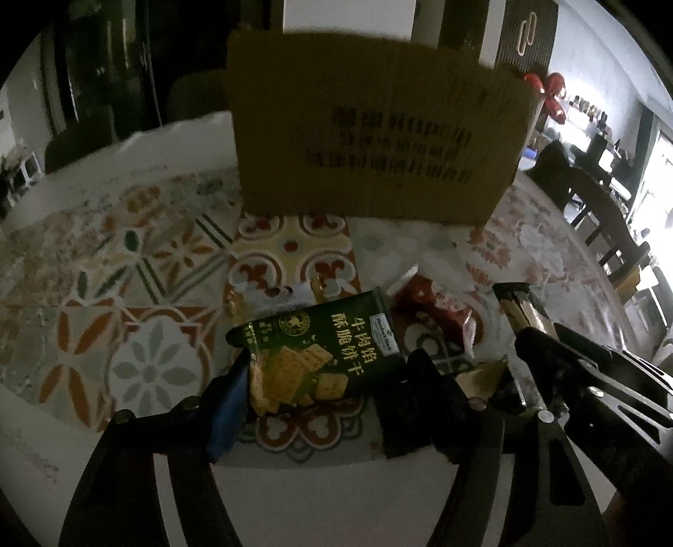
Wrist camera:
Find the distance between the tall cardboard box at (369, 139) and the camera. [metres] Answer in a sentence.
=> From the lens, the tall cardboard box at (369, 139) is about 0.153 metres away.
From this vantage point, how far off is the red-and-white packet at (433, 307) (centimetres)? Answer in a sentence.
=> The distance from the camera to the red-and-white packet at (433, 307) is 14.1 centimetres.
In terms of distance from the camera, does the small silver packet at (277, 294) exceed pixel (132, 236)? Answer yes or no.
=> No
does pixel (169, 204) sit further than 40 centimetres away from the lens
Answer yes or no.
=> No
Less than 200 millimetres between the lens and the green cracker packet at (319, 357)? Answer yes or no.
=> Yes
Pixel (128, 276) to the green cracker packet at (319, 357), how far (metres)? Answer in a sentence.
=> Between pixel (128, 276) and the green cracker packet at (319, 357), the distance is 0.173 metres.
